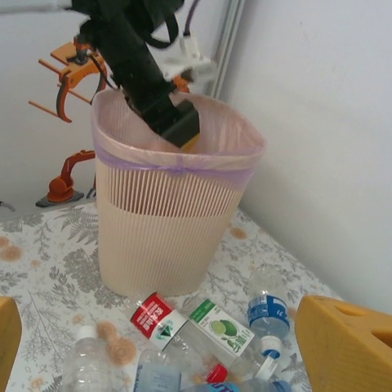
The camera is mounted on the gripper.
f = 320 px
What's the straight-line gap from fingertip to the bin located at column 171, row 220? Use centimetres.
about 36.1 cm
